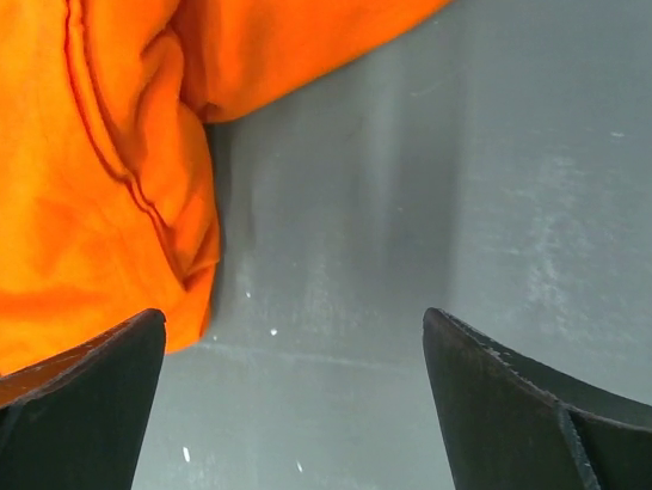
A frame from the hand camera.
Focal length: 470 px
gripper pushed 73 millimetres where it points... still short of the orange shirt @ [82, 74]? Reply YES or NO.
NO
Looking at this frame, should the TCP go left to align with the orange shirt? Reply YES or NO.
YES
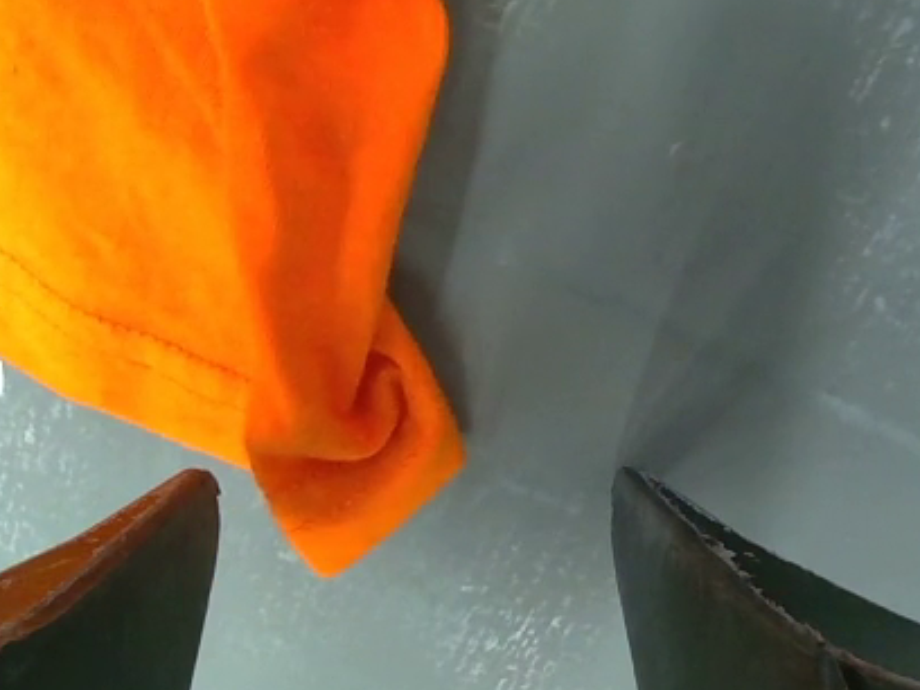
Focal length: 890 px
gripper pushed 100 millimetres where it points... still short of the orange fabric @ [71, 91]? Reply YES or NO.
NO
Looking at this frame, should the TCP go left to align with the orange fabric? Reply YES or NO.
YES
